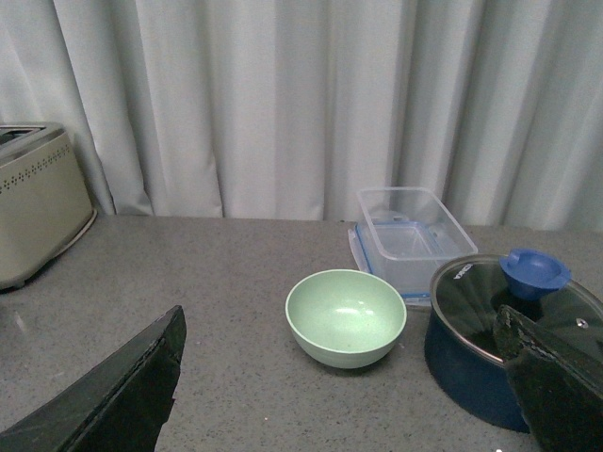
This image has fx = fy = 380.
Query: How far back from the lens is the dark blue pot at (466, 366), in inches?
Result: 13.7
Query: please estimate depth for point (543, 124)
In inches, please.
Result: 24.7
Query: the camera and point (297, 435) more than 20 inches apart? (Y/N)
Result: N.
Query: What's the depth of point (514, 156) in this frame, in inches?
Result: 25.2
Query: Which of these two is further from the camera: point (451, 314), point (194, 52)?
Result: point (194, 52)
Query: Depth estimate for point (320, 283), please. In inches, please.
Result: 18.5
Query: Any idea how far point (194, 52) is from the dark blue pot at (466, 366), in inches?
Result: 21.8
